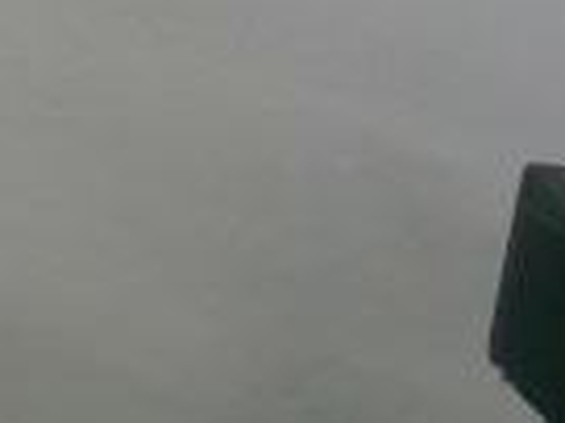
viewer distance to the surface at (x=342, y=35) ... 15.5 centimeters
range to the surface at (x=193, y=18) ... 14.9 centimeters
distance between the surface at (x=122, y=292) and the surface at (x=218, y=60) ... 4.3 centimeters
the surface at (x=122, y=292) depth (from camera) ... 12.6 centimeters
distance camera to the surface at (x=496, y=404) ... 13.4 centimeters
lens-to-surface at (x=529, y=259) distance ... 9.7 centimeters
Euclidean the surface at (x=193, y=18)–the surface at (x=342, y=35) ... 2.5 centimeters
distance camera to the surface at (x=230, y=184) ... 13.7 centimeters
